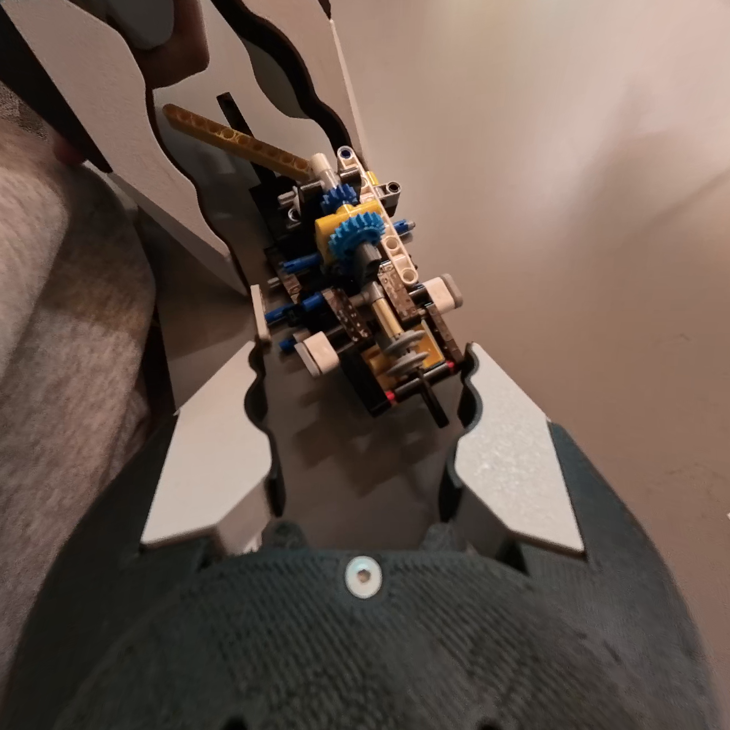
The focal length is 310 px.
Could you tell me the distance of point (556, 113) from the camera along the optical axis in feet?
0.693

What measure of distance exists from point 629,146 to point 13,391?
1.159ft

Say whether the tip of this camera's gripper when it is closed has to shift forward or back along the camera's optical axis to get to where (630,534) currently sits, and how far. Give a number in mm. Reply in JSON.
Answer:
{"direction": "back", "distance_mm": 93}

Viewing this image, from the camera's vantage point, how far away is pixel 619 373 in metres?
0.163

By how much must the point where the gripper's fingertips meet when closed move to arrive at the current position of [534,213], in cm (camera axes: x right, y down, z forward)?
(10.3, -7.8, 3.5)

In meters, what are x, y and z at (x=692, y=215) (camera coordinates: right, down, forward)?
(0.209, -0.095, 0.195)

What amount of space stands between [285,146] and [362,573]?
222mm

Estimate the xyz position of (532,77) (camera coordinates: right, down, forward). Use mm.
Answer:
(120, -205, 219)

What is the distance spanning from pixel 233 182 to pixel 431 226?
0.118 meters

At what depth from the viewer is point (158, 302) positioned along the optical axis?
0.511 ft

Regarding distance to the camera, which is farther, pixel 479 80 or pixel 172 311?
pixel 479 80

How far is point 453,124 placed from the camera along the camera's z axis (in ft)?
0.662

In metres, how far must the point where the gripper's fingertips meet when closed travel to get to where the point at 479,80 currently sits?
0.210

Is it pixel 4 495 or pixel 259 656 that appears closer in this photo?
pixel 259 656

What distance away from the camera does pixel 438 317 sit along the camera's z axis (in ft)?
0.402

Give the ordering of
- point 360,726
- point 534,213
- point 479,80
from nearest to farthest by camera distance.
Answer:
1. point 360,726
2. point 534,213
3. point 479,80

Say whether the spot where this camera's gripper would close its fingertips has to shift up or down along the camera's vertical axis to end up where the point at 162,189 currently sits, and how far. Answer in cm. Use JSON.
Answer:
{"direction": "up", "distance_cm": 5.1}

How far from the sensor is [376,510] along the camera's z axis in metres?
0.138

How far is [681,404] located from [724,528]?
59mm

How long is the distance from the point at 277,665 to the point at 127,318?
0.149 metres

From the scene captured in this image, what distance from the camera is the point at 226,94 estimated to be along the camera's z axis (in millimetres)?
178

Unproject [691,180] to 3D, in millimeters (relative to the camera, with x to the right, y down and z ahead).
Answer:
(216, -122, 203)

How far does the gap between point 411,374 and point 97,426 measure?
123 millimetres

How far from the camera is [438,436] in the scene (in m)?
0.148

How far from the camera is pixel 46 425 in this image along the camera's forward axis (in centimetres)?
10.9

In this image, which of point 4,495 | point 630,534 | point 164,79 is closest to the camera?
point 630,534

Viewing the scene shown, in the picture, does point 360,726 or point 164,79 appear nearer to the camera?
point 360,726
